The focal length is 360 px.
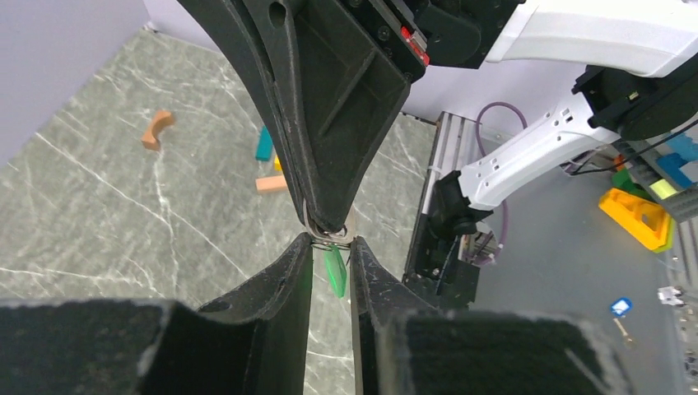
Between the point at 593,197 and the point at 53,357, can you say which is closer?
the point at 53,357

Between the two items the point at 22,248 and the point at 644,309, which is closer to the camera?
the point at 22,248

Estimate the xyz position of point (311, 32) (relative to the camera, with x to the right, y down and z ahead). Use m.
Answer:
(-0.015, -0.070, 0.147)

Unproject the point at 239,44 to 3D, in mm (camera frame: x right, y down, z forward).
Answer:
(-45, -64, 145)

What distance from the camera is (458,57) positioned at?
0.788ft

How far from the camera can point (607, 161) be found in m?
0.763

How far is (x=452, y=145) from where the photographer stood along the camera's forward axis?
763 mm

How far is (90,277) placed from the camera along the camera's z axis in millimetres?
534

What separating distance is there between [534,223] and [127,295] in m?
0.726

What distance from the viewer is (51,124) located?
2.120 feet

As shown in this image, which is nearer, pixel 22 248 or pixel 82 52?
pixel 22 248

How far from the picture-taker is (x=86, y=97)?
26.94 inches

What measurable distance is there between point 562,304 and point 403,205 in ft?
1.082

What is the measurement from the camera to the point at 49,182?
595mm

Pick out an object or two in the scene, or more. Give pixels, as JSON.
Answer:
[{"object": "green key tag", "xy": [336, 270]}, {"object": "keyring", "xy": [329, 239]}]

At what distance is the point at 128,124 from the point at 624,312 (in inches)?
38.49

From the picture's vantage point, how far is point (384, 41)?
0.154 meters
